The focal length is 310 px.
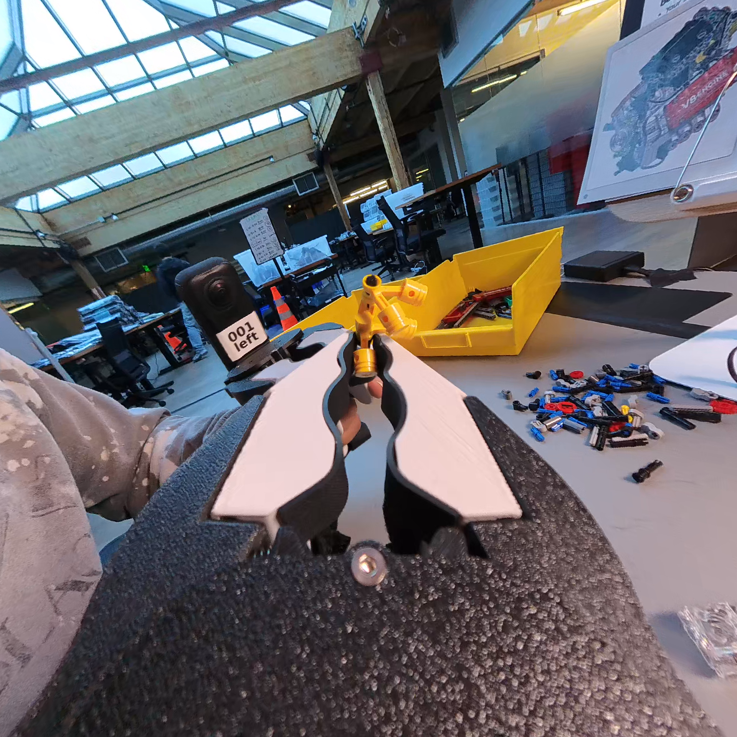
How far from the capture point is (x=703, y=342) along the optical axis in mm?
313

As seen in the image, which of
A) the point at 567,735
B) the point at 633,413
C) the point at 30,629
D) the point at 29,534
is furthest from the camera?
the point at 633,413

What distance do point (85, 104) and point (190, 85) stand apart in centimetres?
187.5

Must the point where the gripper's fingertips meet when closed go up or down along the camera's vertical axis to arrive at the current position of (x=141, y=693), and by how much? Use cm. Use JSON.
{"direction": "down", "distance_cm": 5.6}

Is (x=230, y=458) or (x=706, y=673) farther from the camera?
(x=706, y=673)

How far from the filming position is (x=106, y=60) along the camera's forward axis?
3.73 metres

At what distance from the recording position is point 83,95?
4.41 meters

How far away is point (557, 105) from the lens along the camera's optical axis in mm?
3867

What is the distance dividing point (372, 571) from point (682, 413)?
0.32 meters

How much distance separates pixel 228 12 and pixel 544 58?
3870 mm

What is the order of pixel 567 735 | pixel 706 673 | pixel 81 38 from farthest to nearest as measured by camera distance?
pixel 81 38, pixel 706 673, pixel 567 735

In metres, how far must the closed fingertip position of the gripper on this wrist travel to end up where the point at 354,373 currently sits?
0.03

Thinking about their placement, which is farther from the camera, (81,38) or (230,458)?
(81,38)

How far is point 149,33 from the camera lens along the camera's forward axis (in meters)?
4.01

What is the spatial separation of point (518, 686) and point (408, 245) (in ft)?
12.26

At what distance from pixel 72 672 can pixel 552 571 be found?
76 mm

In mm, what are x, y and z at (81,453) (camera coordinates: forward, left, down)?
(321, 298, 88)

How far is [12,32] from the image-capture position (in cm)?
359.5

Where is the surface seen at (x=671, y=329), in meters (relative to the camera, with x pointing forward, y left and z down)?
(0.355, -0.349, -0.044)

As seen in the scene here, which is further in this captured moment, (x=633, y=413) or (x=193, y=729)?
(x=633, y=413)

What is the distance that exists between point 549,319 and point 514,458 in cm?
48.3

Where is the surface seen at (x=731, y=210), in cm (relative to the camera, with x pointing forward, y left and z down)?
(22.1, -26.0, -11.3)

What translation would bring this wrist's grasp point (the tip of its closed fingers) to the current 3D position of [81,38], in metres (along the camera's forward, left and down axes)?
(3.653, 3.527, -4.042)

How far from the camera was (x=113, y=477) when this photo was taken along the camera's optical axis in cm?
34.3

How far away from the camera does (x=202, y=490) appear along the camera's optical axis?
0.223ft

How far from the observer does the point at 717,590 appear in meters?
0.16

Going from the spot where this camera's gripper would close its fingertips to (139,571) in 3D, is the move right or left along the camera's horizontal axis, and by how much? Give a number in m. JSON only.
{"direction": "left", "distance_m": 0.040}
